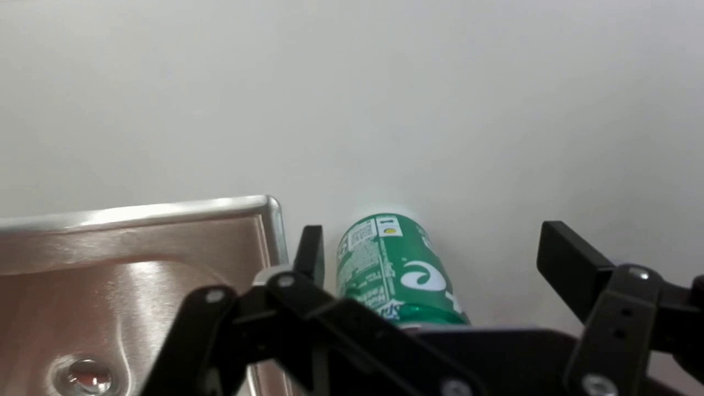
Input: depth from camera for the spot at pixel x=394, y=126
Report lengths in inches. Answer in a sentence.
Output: The spot at pixel x=394, y=126 sits 8.6in from the camera.
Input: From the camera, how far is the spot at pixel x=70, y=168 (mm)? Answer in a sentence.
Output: The estimated depth of the spot at pixel x=70, y=168 from the camera is 219mm.
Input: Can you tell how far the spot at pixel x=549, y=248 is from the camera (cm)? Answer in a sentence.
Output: Measured from the camera, the spot at pixel x=549, y=248 is 15.6cm away.
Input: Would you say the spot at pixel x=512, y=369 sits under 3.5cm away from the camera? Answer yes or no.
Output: No
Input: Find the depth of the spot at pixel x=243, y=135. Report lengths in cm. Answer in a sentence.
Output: Looking through the camera, the spot at pixel x=243, y=135 is about 21.6cm away.
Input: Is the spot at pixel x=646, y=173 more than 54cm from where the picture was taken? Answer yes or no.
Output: No
